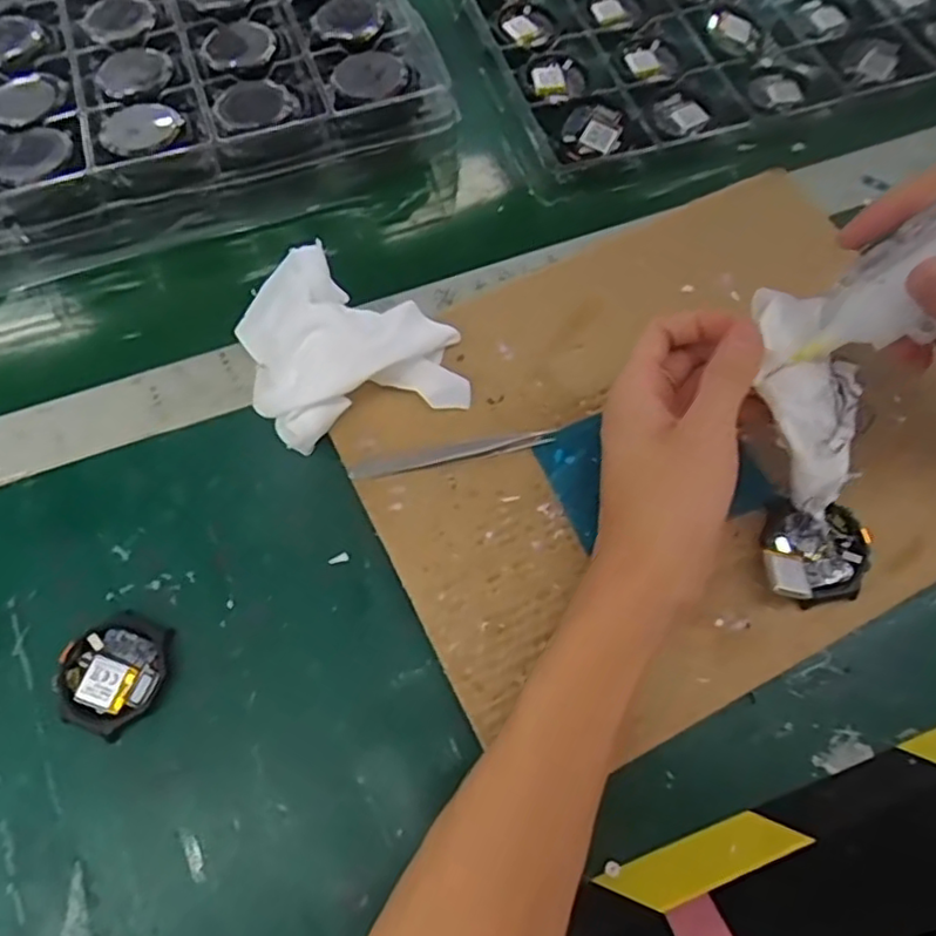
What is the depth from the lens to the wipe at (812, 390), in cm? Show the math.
Edges: (762, 287), (832, 503)
Actual size across the view ≈ 10.1 cm
Size in the image = √((832 − 762)² + (503 − 287)²) = 227 px
Focal length ≈ 720 px
Distance from the camera = focal length × actual size / size in the image = 720 × 10.1 / 227 = 32.0 cm
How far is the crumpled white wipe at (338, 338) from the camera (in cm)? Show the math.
Edges: (253, 393), (459, 333)
Actual size across the view ≈ 11.2 cm
Size in the image = √((459 − 253)² + (393 − 333)²) = 215 px
Distance from the camera = focal length × actual size / size in the image = 720 × 11.2 / 215 = 37.5 cm
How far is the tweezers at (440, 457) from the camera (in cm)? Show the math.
Edges: (347, 473), (553, 436)
Actual size across the view ≈ 10.9 cm
Size in the image = √((553 − 347)² + (473 − 436)²) = 209 px
Distance from the camera = focal length × actual size / size in the image = 720 × 10.9 / 209 = 37.6 cm
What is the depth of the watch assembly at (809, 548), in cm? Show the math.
Edges: (761, 549), (871, 549)
Actual size across the view ≈ 5.4 cm
Size in the image = 871 − 761 = 110 px
Distance from the camera = focal length × actual size / size in the image = 720 × 5.4 / 110 = 35.3 cm
